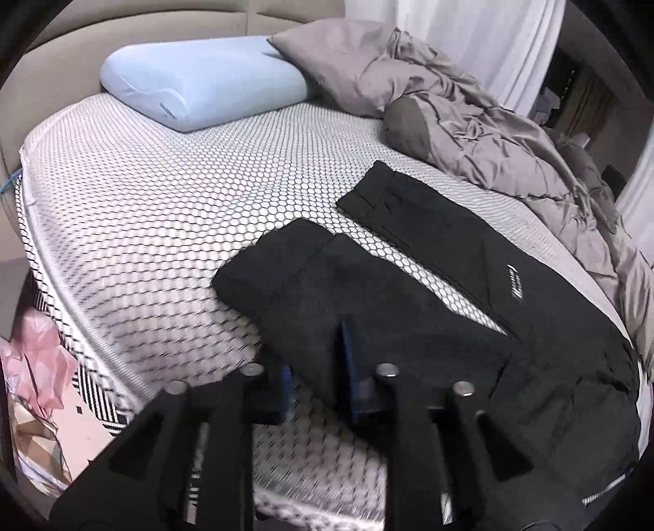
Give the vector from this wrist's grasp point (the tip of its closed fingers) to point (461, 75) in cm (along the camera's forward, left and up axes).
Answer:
(44.4, -46.1, 63.6)

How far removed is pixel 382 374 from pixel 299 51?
0.702 m

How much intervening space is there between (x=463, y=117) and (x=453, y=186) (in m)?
0.325

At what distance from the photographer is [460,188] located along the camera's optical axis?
47.7 cm

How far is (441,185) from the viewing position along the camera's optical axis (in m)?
0.449

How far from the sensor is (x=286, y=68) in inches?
18.78

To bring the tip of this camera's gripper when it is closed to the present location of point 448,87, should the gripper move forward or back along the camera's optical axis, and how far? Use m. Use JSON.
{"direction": "forward", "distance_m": 0.450}

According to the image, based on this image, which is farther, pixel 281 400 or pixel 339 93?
pixel 339 93

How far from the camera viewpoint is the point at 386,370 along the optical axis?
0.272ft

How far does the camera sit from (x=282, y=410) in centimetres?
6.9

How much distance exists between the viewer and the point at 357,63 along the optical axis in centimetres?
52.9

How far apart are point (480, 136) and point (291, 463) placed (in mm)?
811

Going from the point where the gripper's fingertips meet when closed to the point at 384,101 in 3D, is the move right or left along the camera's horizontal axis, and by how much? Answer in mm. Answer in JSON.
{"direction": "right", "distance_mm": 162}

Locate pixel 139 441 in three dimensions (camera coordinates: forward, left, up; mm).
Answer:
(43, 51, -51)

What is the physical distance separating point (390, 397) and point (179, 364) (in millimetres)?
131

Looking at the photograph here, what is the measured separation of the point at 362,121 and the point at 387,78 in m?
0.159

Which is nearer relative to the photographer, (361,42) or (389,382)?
(389,382)

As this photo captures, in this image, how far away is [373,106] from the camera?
549 mm

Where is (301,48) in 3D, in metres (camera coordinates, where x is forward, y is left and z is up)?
(0.485, 0.050, 0.541)

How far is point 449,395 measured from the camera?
0.223 ft

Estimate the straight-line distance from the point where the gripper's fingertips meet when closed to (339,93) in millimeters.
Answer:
614

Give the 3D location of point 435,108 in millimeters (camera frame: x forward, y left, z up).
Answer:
(533, -300, 397)

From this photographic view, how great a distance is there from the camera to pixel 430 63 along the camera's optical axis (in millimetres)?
566

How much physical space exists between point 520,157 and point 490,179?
0.569 feet

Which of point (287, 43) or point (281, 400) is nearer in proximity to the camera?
point (281, 400)
